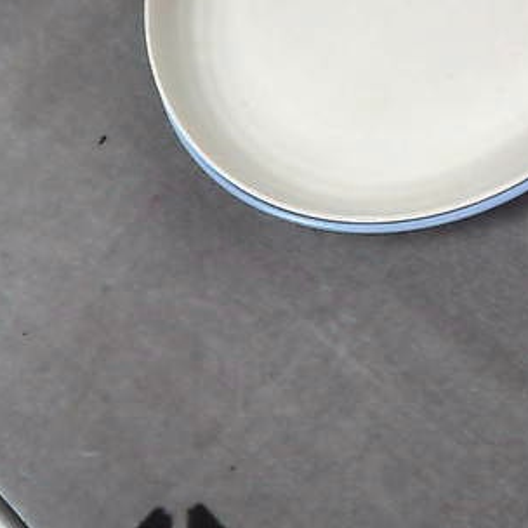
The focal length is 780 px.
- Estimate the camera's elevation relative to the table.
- 31.1 cm
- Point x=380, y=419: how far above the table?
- 0.0 cm
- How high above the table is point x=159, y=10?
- 2.7 cm
